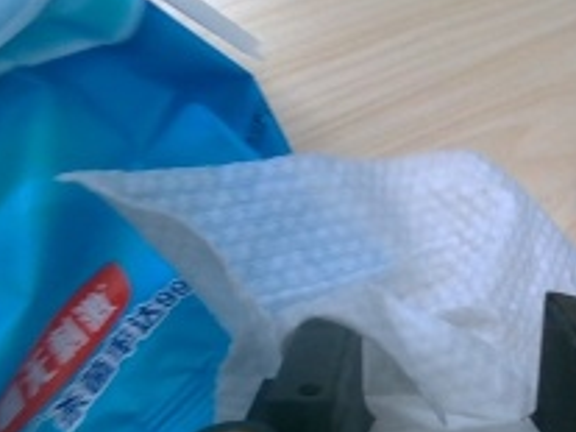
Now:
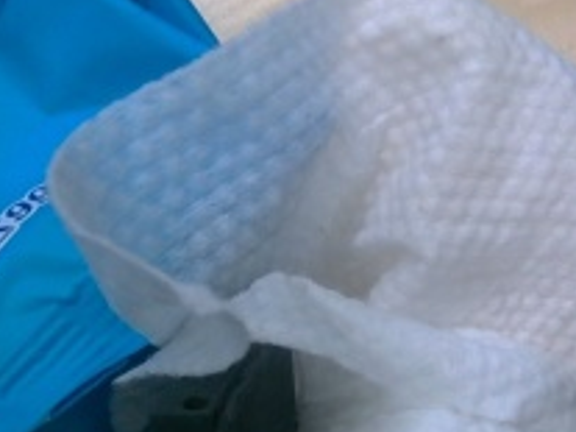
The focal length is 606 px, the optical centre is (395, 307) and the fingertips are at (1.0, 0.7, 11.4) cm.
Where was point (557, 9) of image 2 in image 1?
[543, 164]
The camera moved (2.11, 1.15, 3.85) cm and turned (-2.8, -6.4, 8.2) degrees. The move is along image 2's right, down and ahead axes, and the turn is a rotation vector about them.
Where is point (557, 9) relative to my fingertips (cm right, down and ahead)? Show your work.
In image 1: (543, 164)
Lens distortion: small
Corrected for the turn = (543, 164) rotated by (2.8, 6.4, -8.2) degrees = (594, 101)
Shift in y = 101 − 9 = 92 px
Pixels from centre = 101 − 307 = -206 px
Depth = (focal length × move down − pixels from centre × move ahead) / shift = (606 × 1.15 − (-206) × 3.85) / 92 = (696.9 − (-793.1)) / 92 = 1490 / 92 = 16.2 cm
Right of the camera = (x − centre x) × depth / focal length = (557 − 395) × 16.2 / 606 = 4.3 cm
Down from the camera = (y − centre y) × depth / focal length = (9 − 307) × 16.2 / 606 = -8.0 cm
From the fingertips = (right, down, depth) − fingertips = (4.3, -8.0, 16.2) − (1.0, 0.7, 11.4) = (3.3, -8.7, 4.8) cm
Between the fingers? no
